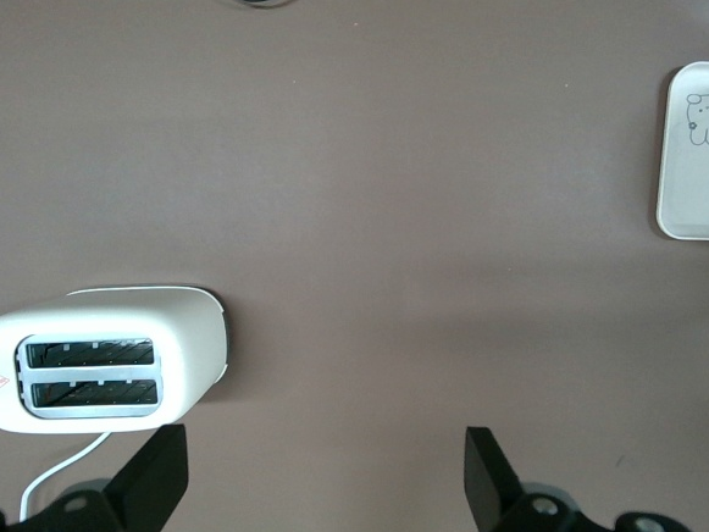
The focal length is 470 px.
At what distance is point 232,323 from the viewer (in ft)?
2.044

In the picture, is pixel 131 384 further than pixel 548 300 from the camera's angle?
No

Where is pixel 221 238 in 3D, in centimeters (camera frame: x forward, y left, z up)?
(61.3, 17.2, 3.5)

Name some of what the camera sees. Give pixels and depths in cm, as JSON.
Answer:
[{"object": "toaster", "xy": [94, 356], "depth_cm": 49.8}, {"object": "tray", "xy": [698, 156], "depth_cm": 60.3}]

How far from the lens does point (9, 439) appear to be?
633mm

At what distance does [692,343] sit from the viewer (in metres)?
0.629

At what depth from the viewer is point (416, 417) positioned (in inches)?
25.04

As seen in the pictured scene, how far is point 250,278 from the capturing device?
0.618 m

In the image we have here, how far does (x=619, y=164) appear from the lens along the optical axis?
1.995 ft

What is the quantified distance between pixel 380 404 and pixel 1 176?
573mm

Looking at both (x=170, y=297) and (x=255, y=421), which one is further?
(x=255, y=421)

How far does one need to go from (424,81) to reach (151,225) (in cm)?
39.2

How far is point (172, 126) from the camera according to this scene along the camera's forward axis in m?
0.599

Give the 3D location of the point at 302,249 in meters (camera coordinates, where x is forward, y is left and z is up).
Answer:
(0.615, 0.068, 0.021)

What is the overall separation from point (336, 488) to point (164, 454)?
0.571m

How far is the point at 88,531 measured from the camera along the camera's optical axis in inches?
3.78

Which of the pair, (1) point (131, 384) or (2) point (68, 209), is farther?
(2) point (68, 209)

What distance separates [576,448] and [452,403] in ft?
0.611
